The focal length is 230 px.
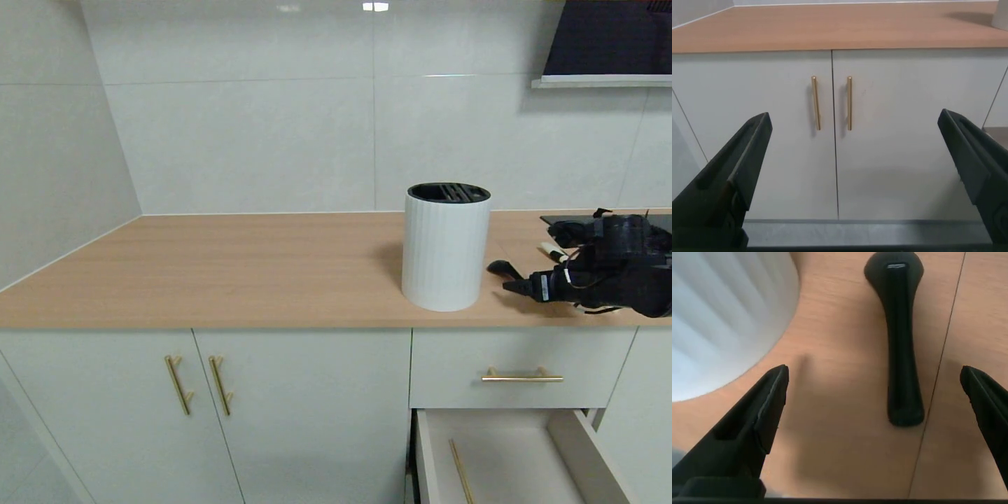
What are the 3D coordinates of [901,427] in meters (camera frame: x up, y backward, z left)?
(-0.033, -0.149, -0.041)

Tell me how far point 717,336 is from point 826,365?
7.8 centimetres

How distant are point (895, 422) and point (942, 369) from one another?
0.052 meters

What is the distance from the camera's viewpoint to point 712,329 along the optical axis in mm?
161

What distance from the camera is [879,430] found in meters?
0.151

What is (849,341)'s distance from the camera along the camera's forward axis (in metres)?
0.177

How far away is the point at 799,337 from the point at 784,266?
2.24 inches

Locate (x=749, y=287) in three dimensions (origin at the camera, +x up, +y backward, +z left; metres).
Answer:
(0.064, -0.165, 0.063)

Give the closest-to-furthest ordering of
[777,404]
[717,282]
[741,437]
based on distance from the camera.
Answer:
[741,437]
[777,404]
[717,282]

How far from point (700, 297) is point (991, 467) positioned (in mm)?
204

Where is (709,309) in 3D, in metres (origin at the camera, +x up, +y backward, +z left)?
(0.044, -0.152, 0.082)

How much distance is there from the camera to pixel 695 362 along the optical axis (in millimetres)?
166

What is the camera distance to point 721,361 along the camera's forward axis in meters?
0.177

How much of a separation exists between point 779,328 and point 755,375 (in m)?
0.044

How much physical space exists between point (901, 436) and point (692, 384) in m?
0.156

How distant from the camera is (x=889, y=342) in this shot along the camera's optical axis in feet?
0.530

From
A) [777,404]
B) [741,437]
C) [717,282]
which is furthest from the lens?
[717,282]

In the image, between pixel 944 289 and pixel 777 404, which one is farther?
pixel 944 289

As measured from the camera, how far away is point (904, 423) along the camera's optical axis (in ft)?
0.473

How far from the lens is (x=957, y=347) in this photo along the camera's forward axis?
0.518 ft

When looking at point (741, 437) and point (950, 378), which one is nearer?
point (741, 437)

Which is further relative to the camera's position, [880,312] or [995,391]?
[880,312]

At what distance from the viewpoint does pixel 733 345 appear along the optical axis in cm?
17.7
